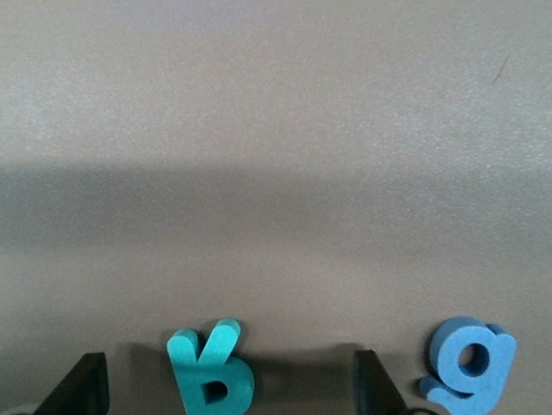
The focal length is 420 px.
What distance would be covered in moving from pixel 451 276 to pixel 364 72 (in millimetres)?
77

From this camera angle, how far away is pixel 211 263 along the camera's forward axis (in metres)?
0.150

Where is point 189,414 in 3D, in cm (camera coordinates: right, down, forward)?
(-3.1, 7.3, 14.7)

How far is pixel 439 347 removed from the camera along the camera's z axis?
0.475 feet

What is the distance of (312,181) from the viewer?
0.481 feet

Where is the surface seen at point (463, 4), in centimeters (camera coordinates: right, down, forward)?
(6.2, -6.7, 14.0)

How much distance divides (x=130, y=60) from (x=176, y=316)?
9.4cm

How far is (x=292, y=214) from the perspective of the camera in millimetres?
148

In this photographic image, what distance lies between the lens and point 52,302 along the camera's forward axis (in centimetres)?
15.4

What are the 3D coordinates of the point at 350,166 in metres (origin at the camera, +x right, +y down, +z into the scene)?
(0.025, -0.014, 0.146)

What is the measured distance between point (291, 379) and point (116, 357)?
6.6 cm

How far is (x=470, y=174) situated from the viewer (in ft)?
0.474

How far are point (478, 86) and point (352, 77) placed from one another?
42 mm

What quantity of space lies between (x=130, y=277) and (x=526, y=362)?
0.472 ft

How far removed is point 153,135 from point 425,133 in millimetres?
95

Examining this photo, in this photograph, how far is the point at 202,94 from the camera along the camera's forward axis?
0.146 m

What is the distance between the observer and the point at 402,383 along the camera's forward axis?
0.151m

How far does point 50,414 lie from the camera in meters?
0.111
